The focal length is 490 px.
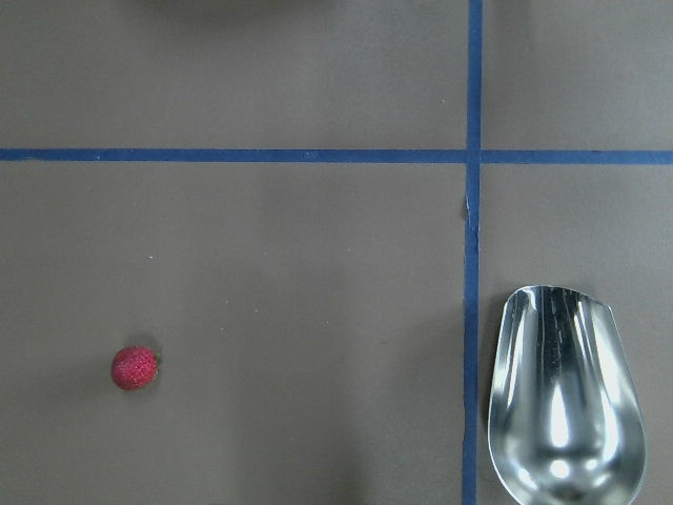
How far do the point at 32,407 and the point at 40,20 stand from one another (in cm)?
30.5

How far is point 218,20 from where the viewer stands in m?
0.377

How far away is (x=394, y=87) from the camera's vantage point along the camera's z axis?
36.4 cm

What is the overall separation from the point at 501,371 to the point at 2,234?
1.280 feet

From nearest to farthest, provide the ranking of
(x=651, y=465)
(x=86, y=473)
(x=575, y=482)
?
(x=575, y=482)
(x=651, y=465)
(x=86, y=473)

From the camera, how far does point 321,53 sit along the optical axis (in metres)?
0.369

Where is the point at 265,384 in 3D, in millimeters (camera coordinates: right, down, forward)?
(-53, 99, 359)

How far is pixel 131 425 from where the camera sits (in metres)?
0.365

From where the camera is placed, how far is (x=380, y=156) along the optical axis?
1.187ft

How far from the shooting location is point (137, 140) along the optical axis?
377 mm

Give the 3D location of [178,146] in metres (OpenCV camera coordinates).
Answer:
(-0.123, -0.080, 0.374)

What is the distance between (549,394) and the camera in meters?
0.326

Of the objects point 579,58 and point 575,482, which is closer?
point 575,482

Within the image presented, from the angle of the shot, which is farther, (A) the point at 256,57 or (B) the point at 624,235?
(A) the point at 256,57

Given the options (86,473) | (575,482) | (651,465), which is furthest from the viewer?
(86,473)

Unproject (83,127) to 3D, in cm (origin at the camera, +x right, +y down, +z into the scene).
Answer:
(-19.9, -9.6, 38.0)

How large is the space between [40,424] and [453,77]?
1.337ft

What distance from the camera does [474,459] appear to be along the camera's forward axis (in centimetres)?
34.5

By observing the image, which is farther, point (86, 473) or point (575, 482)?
point (86, 473)

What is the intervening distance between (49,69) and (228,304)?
237 mm

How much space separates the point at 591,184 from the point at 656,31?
0.123 meters

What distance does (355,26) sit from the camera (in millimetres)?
369

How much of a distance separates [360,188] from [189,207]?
0.130 meters
